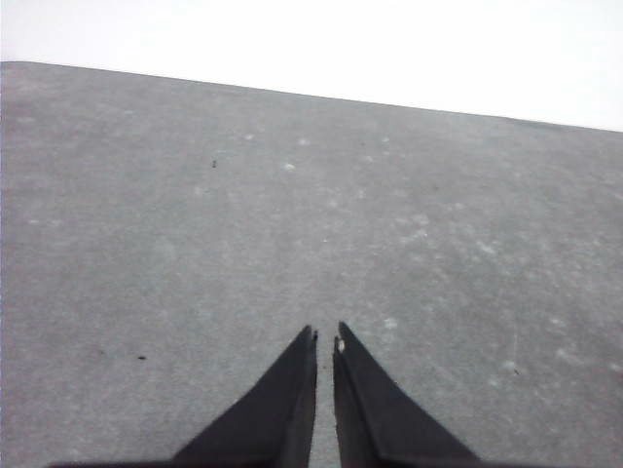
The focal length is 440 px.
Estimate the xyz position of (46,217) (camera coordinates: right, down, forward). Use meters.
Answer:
(-0.213, -0.012, 0.340)

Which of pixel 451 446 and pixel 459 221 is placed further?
pixel 459 221

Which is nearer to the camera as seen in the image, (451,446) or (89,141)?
(451,446)

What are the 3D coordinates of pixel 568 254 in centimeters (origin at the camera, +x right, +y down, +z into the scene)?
(22.2, 2.0, 40.5)

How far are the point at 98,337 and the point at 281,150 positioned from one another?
0.313m

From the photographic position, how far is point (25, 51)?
64.9 cm

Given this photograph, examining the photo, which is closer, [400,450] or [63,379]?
[400,450]

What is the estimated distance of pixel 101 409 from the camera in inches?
8.53

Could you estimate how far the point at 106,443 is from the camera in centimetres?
20.3

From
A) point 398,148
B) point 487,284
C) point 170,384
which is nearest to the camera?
point 170,384

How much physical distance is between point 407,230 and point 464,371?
158 millimetres

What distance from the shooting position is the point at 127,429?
0.210 m

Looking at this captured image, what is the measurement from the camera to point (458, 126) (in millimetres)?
682

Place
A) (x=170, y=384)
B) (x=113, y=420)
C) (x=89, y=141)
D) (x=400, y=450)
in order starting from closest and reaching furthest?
(x=400, y=450) → (x=113, y=420) → (x=170, y=384) → (x=89, y=141)

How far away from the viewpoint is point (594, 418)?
25.5 centimetres

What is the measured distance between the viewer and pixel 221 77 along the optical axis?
2.267 ft

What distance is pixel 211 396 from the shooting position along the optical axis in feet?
0.761

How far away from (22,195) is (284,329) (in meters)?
0.251

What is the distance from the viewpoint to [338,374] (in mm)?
105

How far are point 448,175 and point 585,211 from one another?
15.1 cm

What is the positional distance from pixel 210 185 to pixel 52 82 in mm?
351

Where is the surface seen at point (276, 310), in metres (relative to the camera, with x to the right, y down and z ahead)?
(-0.031, 0.051, 0.292)

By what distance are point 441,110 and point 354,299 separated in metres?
0.533
